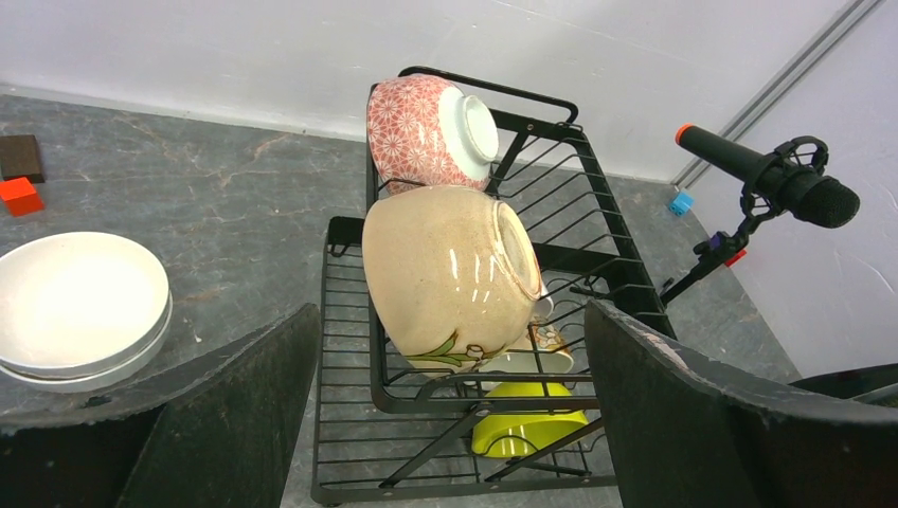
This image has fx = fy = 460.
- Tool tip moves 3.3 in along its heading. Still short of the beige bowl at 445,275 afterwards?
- No.
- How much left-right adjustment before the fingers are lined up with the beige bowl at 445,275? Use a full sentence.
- Laterally, the beige bowl at 445,275 lies away from the gripper tips by 0.1 in to the left.
